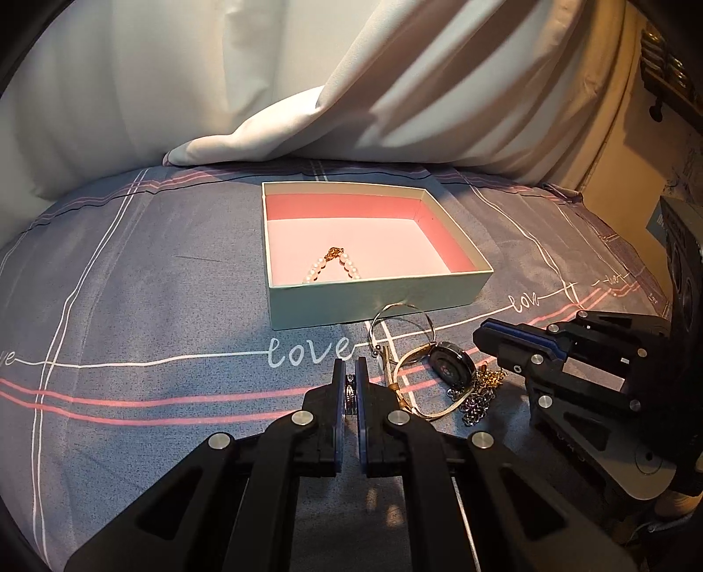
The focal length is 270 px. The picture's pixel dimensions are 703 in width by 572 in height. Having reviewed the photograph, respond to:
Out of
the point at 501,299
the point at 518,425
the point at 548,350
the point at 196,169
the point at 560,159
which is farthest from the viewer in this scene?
the point at 560,159

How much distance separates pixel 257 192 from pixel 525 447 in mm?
405

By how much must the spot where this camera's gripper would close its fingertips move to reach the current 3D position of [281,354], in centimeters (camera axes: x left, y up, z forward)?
(4.9, -0.6, 5.4)

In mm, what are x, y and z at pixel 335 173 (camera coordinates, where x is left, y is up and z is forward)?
(24, 194, 395)

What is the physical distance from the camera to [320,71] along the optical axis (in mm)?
265

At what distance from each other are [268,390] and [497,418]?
0.17 metres

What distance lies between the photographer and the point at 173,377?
15.1cm

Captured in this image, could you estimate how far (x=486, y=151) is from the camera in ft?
1.46

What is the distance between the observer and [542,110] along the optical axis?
380 millimetres

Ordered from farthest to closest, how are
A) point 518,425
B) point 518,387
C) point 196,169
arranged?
point 196,169
point 518,387
point 518,425

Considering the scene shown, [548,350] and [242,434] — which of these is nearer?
[548,350]

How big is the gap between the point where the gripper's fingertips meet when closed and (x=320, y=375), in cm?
5.8

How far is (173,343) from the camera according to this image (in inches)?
6.58

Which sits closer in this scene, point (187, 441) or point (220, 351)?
point (187, 441)

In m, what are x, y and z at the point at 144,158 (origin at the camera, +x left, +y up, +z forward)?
(0.374, 0.249, 0.332)

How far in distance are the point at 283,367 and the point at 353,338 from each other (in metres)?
0.06

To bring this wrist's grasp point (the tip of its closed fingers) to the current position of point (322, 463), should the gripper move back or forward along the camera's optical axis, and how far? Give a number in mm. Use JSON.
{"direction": "back", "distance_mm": 70}

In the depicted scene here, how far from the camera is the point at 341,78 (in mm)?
213

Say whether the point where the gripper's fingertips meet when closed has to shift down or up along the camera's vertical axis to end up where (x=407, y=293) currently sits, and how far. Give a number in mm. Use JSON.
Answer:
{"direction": "up", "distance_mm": 37}

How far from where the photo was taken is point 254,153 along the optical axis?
31.7cm

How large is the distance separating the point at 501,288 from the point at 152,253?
392mm

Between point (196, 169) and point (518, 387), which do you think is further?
point (196, 169)

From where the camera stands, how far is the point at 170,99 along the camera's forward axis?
0.25 metres

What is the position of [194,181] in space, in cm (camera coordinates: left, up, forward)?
(23.6, 17.2, 33.1)

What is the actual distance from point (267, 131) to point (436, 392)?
332mm

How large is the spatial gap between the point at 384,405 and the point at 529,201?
2.104 feet

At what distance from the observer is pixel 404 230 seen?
32.8cm
